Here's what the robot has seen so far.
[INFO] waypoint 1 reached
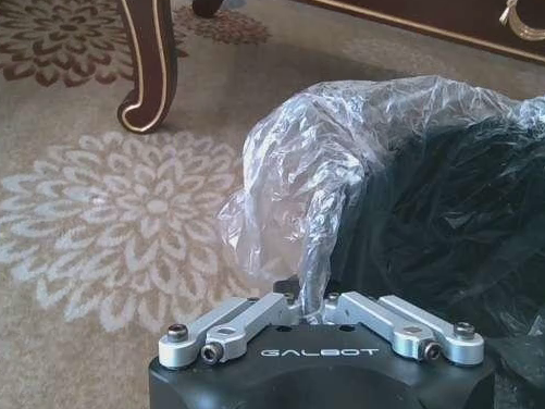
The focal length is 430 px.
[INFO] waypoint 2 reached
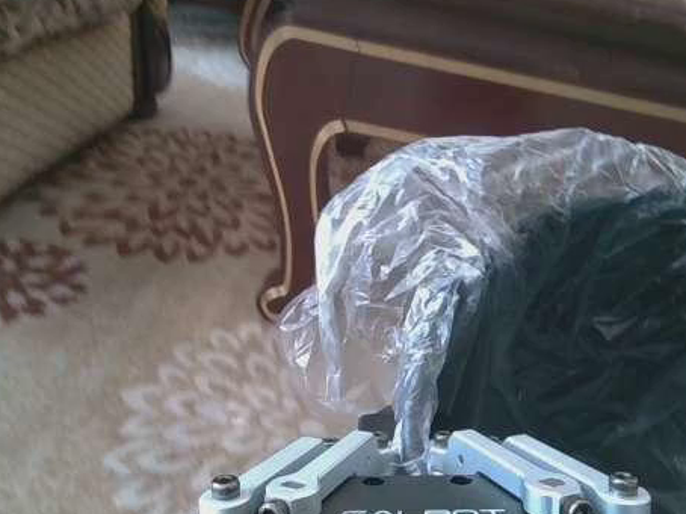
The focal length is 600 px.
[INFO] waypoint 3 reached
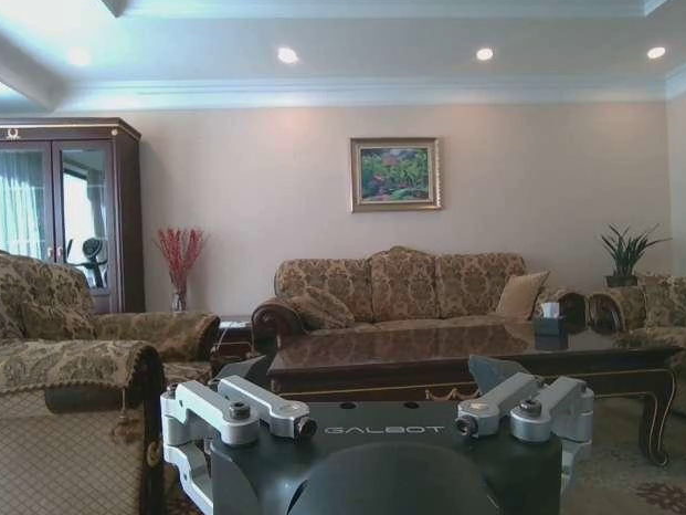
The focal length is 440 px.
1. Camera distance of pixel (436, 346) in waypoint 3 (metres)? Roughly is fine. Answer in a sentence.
It's about 1.92 m away.
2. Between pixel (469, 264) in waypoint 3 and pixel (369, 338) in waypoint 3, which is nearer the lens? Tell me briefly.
Pixel (369, 338) in waypoint 3.
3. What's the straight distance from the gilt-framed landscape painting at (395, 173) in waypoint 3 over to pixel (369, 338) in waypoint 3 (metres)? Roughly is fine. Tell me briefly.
Just about 1.92 m.
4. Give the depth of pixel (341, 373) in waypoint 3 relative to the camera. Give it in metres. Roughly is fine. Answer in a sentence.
The depth is 1.63 m.
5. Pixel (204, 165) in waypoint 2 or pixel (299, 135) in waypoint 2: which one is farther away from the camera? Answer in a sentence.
That's pixel (204, 165) in waypoint 2.
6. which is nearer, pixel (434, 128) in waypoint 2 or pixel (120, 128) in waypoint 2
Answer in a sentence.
Pixel (434, 128) in waypoint 2 is nearer the lens.
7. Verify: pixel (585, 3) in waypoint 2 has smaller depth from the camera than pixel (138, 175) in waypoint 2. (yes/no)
yes
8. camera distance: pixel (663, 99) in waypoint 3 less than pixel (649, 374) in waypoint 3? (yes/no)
no
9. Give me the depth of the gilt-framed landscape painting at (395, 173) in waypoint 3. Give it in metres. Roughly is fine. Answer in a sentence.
The depth is 3.72 m.
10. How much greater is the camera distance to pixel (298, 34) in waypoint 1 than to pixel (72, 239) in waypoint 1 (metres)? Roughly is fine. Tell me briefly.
Estimated 0.78 m.
